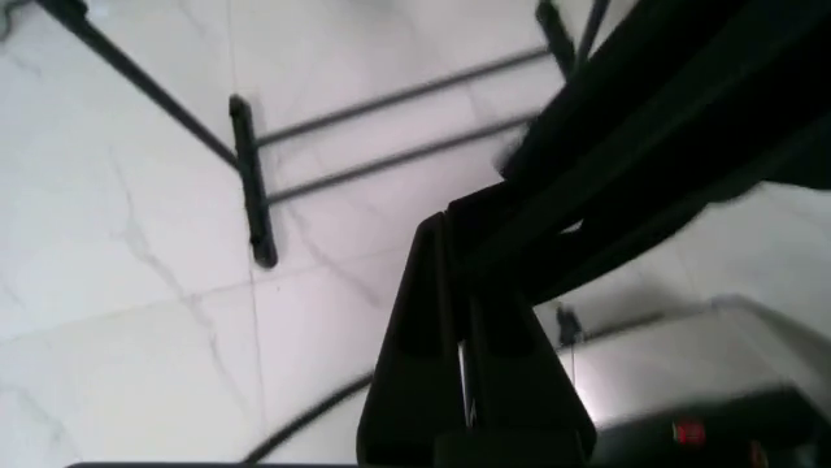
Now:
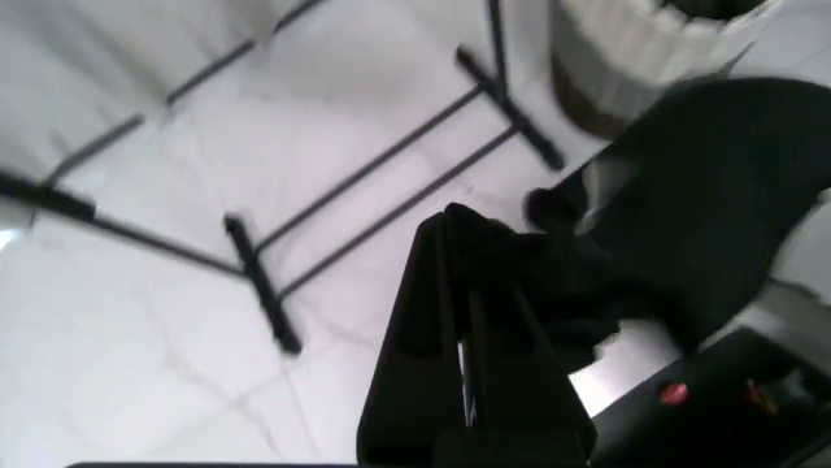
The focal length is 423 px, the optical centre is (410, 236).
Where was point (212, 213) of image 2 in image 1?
[220, 89]
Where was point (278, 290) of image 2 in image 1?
[268, 194]
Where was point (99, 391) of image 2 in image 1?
[40, 242]
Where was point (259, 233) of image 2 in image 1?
[264, 127]
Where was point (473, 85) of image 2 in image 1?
[544, 43]
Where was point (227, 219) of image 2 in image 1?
[234, 101]
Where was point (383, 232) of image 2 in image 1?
[402, 167]
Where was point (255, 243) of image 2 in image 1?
[257, 136]
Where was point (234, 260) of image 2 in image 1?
[231, 145]
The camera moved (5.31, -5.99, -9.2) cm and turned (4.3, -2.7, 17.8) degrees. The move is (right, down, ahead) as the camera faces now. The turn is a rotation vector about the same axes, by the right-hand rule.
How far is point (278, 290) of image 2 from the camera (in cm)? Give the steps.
In image 1: (268, 194)
Lens distortion: small
Without the rotation = (268, 194) rotated by (-4.3, 2.7, -17.8) degrees = (289, 267)
Disparity in y = 267 - 290 = -23 px
Pixels from centre = 267 - 236 = 31 px
Depth = (focal length * move down - pixels from centre * move ahead) / disparity = (423 * (-5.99) - 31 * (-9.2)) / (-23) = (-2533.77 - (-285.2)) / (-23) = -2248.57 / (-23) = 97.8 cm
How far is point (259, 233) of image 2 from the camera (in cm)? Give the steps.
In image 1: (264, 127)
Lens distortion: small
Without the rotation = (264, 127) rotated by (-4.3, 2.7, -17.8) degrees = (267, 206)
Disparity in y = 206 - 233 = -27 px
Pixels from centre = 206 - 236 = -30 px
Depth = (focal length * move down - pixels from centre * move ahead) / disparity = (423 * (-5.99) - (-30) * (-9.2)) / (-27) = (-2533.77 - 276) / (-27) = -2809.77 / (-27) = 104.1 cm
